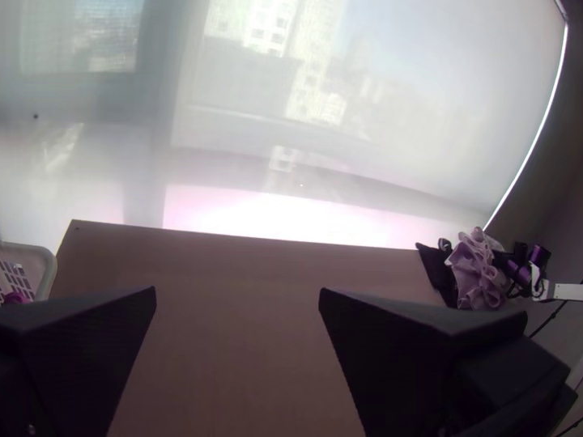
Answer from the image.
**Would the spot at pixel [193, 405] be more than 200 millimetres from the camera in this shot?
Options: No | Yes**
Yes

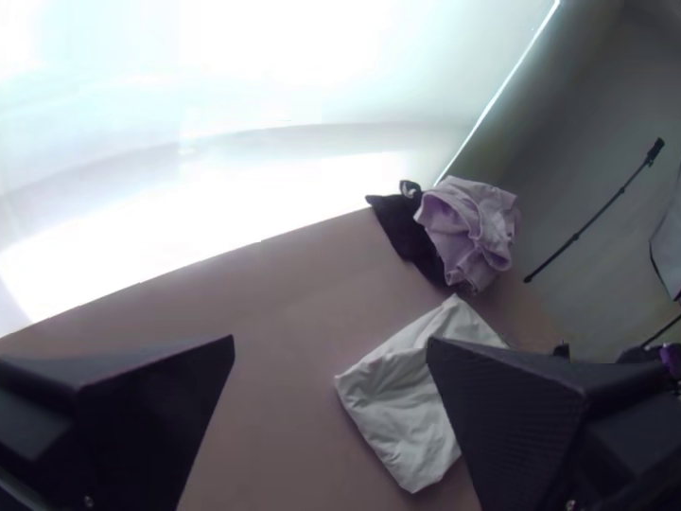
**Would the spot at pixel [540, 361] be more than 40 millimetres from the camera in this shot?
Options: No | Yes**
Yes

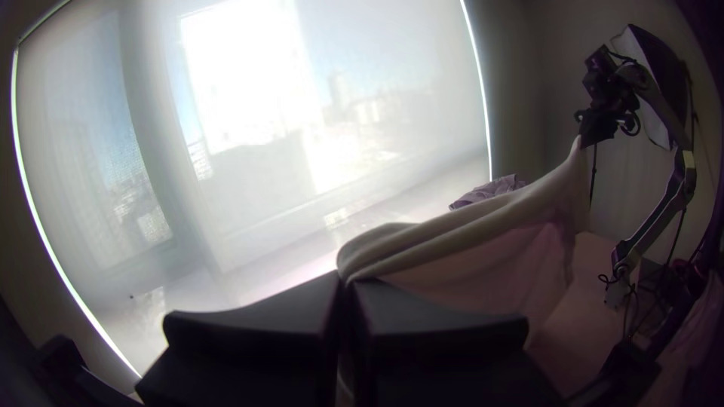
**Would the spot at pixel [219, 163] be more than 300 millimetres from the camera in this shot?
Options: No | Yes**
Yes

